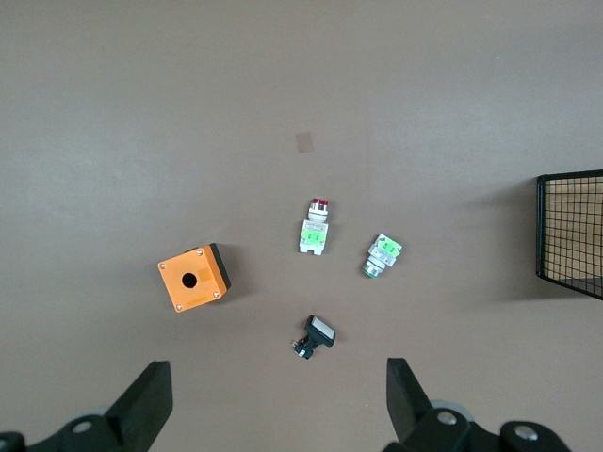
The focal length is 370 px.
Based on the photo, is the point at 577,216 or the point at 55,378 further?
the point at 55,378

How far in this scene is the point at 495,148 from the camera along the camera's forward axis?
1.800 ft

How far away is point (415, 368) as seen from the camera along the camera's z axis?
0.589 m

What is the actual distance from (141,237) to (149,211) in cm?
4.4

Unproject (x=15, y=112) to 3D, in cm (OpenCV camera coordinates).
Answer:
(-44.9, -18.3, 56.2)

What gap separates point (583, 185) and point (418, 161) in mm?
219

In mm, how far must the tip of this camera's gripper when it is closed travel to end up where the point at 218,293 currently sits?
371

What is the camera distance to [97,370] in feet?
1.983

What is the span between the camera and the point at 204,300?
519 millimetres

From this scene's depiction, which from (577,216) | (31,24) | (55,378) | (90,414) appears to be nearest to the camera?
(90,414)

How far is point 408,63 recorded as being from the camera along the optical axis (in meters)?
0.539

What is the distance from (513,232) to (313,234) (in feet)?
1.017

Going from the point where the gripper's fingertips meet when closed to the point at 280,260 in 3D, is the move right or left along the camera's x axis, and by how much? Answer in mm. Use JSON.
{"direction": "left", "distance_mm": 28}

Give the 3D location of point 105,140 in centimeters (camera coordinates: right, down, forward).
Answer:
(-30.8, -13.9, 56.3)

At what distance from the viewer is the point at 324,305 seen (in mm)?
582

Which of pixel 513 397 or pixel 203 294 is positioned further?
pixel 513 397

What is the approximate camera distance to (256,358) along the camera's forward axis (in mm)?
594

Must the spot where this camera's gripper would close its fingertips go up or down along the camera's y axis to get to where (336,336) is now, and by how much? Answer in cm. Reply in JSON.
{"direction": "down", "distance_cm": 10.9}

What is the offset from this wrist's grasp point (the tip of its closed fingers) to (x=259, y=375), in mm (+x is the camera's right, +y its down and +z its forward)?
(-63, 176, 433)

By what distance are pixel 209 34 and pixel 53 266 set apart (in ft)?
1.453

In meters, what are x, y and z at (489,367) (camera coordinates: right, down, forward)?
(0.299, 0.222, 0.585)

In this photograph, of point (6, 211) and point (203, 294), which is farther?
point (6, 211)

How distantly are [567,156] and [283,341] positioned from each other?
0.523 metres

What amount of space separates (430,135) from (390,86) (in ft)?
0.309

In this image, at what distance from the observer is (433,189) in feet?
1.830

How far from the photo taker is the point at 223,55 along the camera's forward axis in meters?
0.545

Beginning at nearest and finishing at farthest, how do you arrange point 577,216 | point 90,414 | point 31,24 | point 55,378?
1. point 90,414
2. point 577,216
3. point 31,24
4. point 55,378
